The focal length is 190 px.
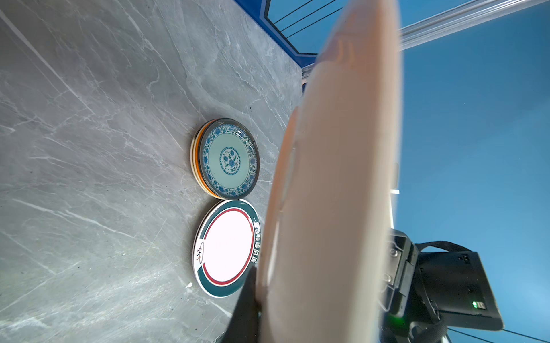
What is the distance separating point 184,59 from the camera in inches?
14.05

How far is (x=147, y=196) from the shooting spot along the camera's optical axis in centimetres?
29.7

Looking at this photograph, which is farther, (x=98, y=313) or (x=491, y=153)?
(x=491, y=153)

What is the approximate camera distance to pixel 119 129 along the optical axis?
272 millimetres

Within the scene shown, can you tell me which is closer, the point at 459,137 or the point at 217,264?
the point at 217,264

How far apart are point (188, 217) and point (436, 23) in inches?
31.75

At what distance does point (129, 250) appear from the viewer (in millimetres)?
277

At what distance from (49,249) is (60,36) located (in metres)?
0.233

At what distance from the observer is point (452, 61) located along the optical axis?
1.789 feet

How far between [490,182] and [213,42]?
0.753 meters

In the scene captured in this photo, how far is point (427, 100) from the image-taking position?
0.577 m

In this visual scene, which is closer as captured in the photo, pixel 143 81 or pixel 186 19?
pixel 143 81

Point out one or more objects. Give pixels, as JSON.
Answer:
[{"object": "held plate", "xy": [327, 193]}]

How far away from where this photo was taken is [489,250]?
0.494 meters

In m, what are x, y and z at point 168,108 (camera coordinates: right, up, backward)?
(-0.170, 0.096, -0.329)

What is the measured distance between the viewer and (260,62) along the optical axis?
0.541 metres

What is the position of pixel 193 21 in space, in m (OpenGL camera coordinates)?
(-0.145, 0.269, -0.376)

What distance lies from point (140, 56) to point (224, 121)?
0.514ft
